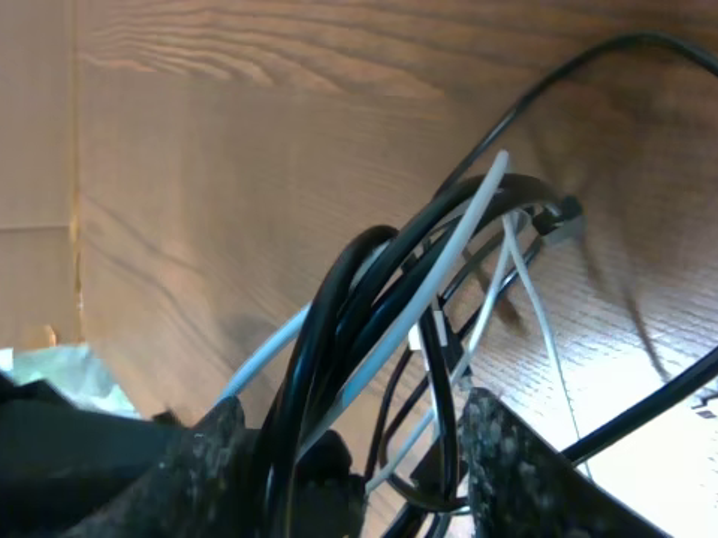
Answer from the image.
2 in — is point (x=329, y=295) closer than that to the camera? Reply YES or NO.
NO

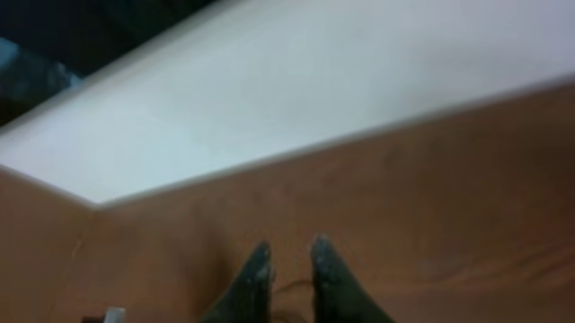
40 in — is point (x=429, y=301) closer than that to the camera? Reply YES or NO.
YES

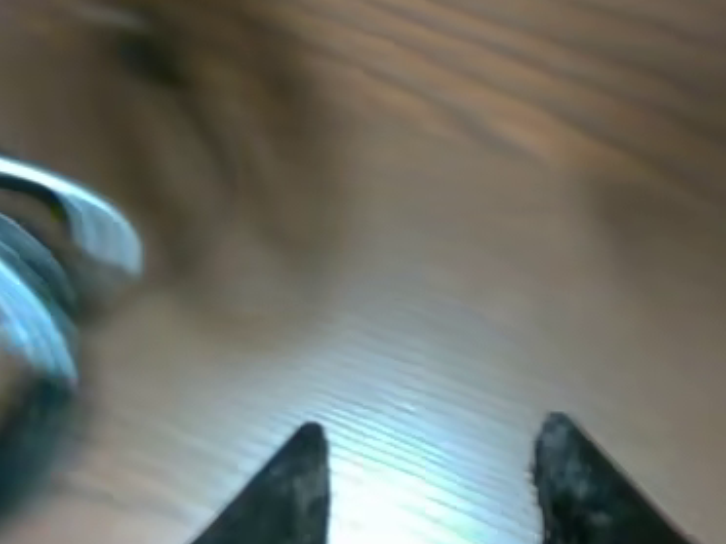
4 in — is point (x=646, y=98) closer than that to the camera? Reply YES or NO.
NO

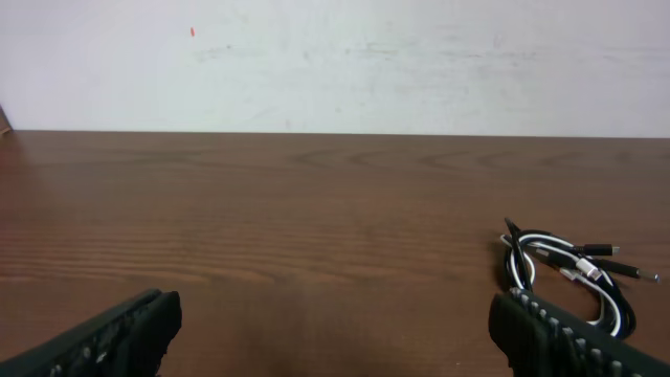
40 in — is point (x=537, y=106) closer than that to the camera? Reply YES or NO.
YES

